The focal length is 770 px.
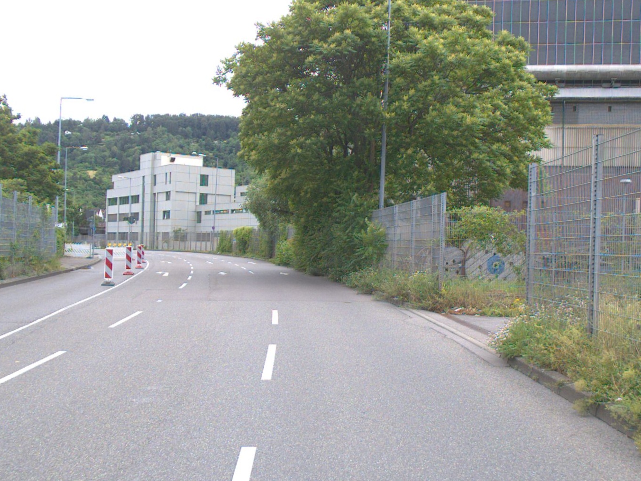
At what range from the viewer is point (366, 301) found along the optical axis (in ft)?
70.9

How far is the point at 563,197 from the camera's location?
10.0m

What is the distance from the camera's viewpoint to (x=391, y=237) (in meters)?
24.6

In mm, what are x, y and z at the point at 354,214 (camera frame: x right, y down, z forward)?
(1244, -900, 28127)

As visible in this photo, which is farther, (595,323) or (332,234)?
(332,234)

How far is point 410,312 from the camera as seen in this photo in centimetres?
1799

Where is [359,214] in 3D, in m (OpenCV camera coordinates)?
(1.43, -0.90, 28.13)

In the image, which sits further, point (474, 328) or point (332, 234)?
point (332, 234)

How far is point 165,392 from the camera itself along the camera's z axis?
27.0ft

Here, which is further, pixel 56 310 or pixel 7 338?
pixel 56 310

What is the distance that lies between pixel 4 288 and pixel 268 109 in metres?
12.3

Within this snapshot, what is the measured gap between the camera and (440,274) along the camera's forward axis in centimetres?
1798

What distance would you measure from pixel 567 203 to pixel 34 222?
89.7ft

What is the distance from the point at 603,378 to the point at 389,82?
22.1 meters

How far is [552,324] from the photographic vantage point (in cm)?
965

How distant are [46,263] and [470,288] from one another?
2338 cm

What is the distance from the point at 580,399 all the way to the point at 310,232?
32205 mm

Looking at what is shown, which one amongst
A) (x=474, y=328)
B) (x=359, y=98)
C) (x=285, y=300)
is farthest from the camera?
(x=359, y=98)

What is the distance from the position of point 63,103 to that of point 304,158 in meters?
34.0

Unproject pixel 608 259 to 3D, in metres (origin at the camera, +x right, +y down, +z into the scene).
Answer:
(3.21, 0.20, 8.44)

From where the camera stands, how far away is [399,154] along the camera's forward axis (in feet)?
91.9

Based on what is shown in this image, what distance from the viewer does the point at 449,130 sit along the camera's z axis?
26162 millimetres

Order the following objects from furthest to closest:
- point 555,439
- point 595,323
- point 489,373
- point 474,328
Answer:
1. point 474,328
2. point 489,373
3. point 595,323
4. point 555,439
